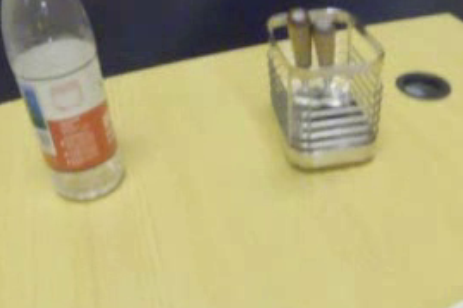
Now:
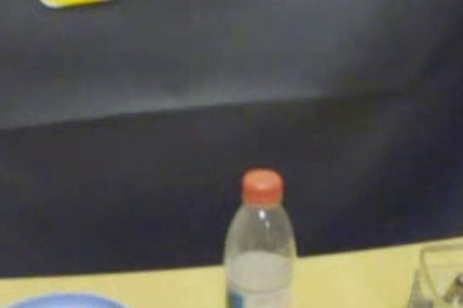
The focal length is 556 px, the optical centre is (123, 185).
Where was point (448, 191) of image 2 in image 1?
[320, 0]
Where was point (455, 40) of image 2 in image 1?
out of view
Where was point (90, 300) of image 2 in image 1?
out of view
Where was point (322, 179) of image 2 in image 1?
out of view
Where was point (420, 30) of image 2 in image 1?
out of view
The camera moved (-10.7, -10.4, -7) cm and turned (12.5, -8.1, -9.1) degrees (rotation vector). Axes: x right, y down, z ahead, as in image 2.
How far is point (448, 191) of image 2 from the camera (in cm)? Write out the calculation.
Same point in image 1: (320, 0)
Lens distortion: too large to triangulate
Estimated depth ≈ 79.3 cm
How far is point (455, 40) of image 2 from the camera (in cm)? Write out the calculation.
Same point in image 1: out of view, so can't triangulate
Estimated depth ≈ 68.4 cm
